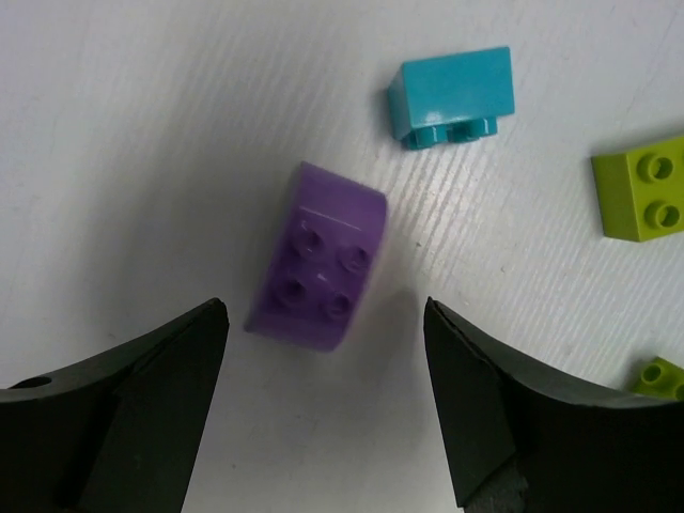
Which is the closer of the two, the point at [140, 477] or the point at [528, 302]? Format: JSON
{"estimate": "point at [140, 477]"}

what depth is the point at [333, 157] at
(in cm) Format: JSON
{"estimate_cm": 15.3}

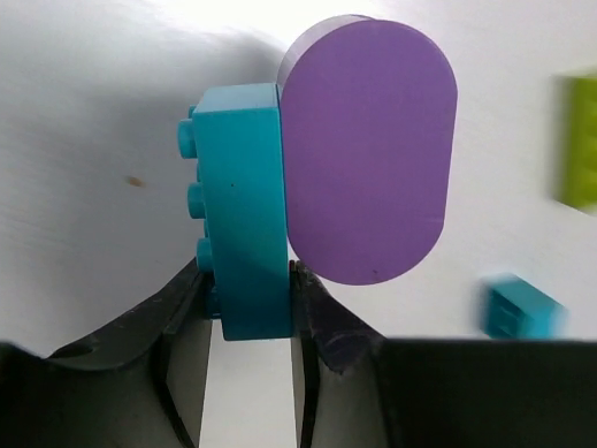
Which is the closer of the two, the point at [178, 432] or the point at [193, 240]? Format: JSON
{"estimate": "point at [178, 432]"}

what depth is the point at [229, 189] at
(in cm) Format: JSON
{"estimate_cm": 10.4}

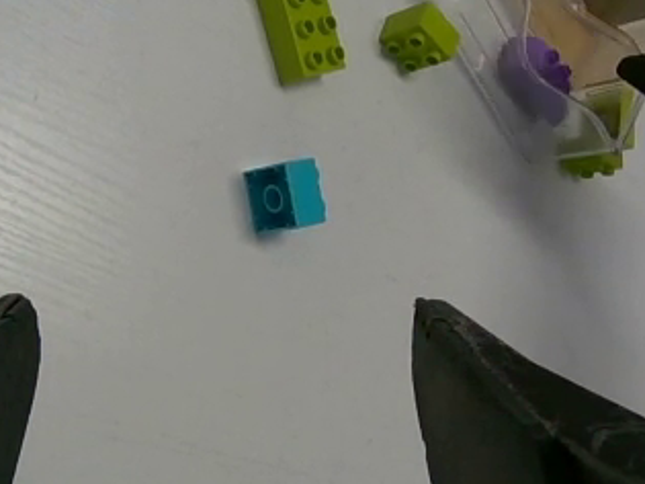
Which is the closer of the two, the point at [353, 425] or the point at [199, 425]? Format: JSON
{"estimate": "point at [199, 425]"}

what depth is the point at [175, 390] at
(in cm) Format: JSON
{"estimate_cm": 35.8}

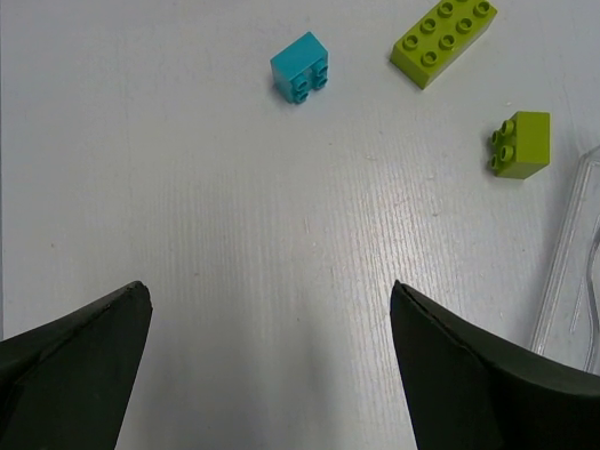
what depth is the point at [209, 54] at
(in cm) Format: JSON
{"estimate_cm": 31.9}

